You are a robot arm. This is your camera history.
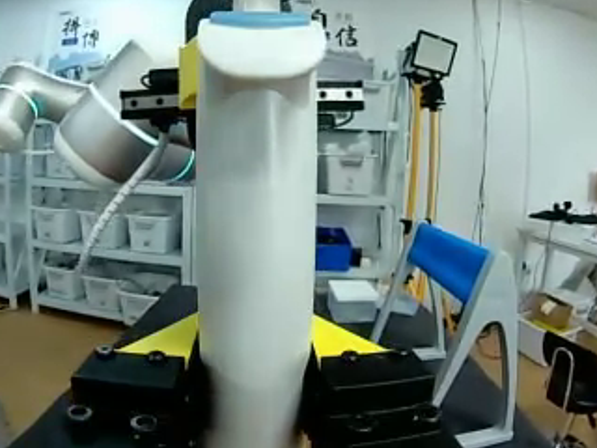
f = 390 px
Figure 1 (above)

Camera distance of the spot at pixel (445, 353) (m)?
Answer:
0.71
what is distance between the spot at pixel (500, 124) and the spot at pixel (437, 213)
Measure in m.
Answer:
0.88
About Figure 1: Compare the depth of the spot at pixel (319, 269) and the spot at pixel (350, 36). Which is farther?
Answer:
spot at pixel (350, 36)
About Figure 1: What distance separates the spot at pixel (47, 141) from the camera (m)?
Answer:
2.43
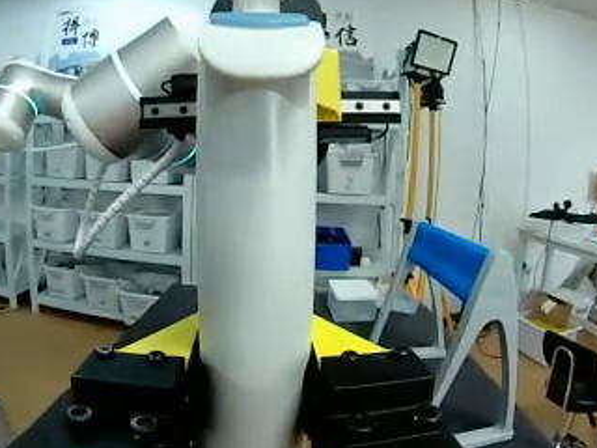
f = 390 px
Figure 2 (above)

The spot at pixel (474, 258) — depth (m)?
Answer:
0.44
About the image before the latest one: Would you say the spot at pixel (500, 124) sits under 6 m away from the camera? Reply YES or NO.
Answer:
YES.
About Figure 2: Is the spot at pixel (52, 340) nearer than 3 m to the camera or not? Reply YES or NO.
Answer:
YES.
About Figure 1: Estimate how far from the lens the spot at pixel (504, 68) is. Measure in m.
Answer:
2.64
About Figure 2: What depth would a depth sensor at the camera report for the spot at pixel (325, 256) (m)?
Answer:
2.17
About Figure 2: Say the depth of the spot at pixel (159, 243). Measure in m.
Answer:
2.26
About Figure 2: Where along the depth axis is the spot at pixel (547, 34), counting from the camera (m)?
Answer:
2.60
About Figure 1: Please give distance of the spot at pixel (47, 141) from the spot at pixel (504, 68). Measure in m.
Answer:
3.57
